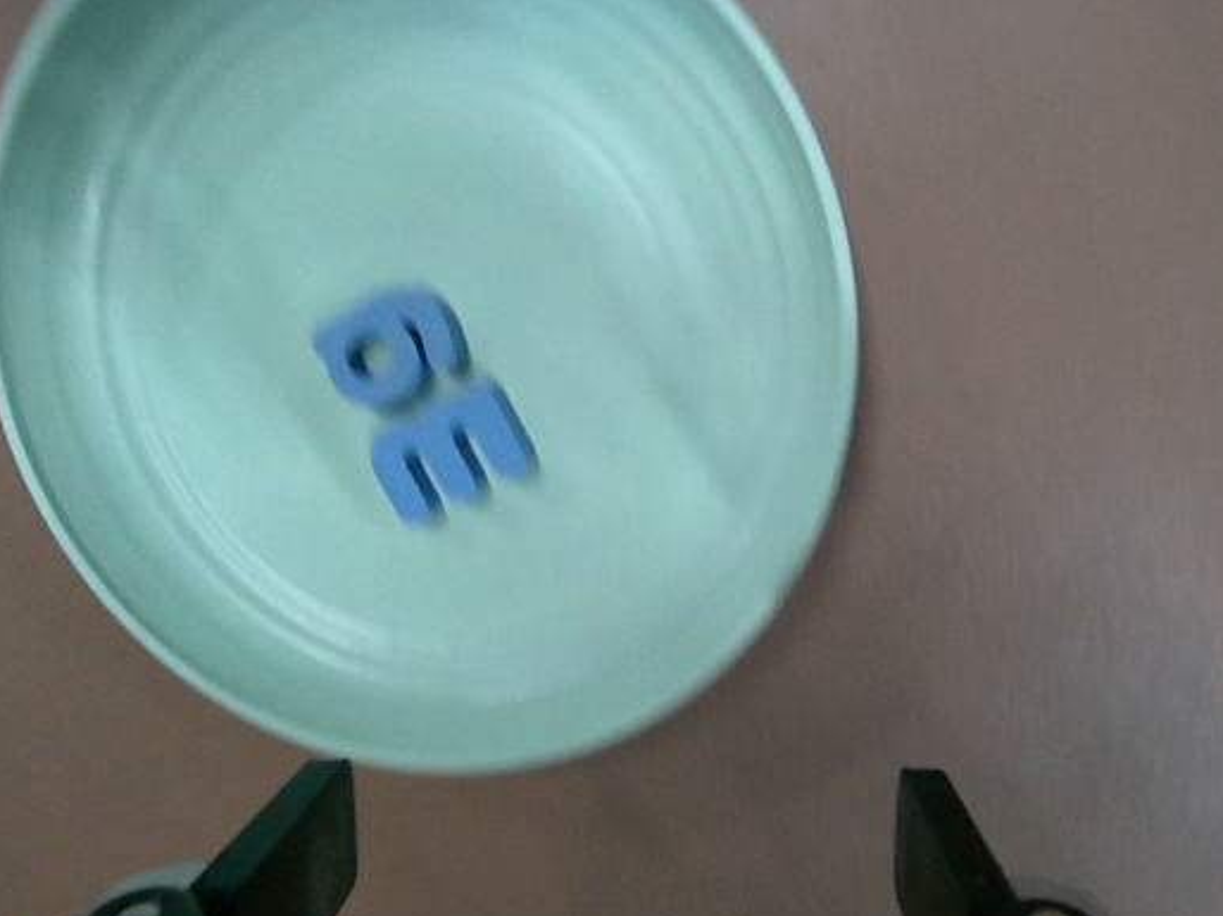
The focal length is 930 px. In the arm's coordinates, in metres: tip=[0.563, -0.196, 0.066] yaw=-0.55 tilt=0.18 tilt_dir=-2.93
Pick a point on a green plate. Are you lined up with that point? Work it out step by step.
Green plate: at (158, 120)
Going straight down, the gripper lands at: (664, 703)
Error right in the picture ≈ -0.120 m
Error up in the picture ≈ 0.131 m
Picture right, in the arm's axes = (cos(yaw), sin(yaw)) = (cos(-0.55), sin(-0.55)) = (0.853, -0.523)
Picture up, in the arm's axes = (-sin(yaw), cos(yaw)) = (0.523, 0.853)
Move = error right * picture right + error up * picture up = -0.120 * (0.853, -0.523) + 0.131 * (0.523, 0.853) = (-0.034, 0.175) m
Target = tip + move = (0.563, -0.196) + (-0.034, 0.175) = (0.529, -0.021) m
Length of the move = sqrt((-0.034)^2 + 0.175^2) = 0.178 m
Lined up (within 0.02 m)? 0.178 >= 0.02, so no
